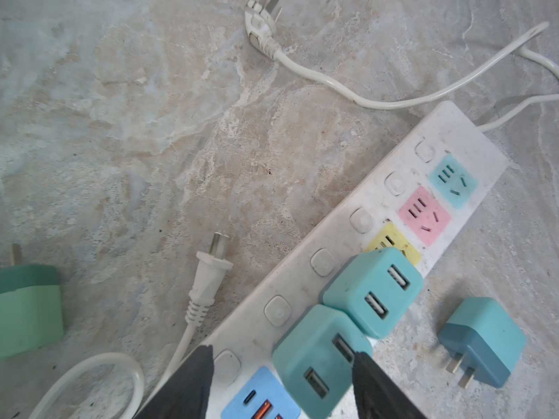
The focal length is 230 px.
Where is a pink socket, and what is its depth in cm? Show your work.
Location: (425, 215)
Edge pixels: (409, 198), (440, 234)
Apparent span = sqrt((440 - 409)^2 + (234 - 198)^2) = 48 px
True span: about 3.4 cm
Distance = focal length * true span / apparent span = 230 * 3.4 / 48 = 16.3 cm
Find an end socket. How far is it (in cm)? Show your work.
Location: (452, 182)
Edge pixels: (437, 166), (468, 198)
Apparent span = sqrt((468 - 437)^2 + (198 - 166)^2) = 45 px
True span: about 3.4 cm
Distance = focal length * true span / apparent span = 230 * 3.4 / 45 = 17.4 cm
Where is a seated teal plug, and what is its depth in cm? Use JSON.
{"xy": [318, 363], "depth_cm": 10.1}
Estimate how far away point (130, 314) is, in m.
0.156
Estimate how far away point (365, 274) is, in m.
0.114
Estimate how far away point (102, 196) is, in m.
0.170
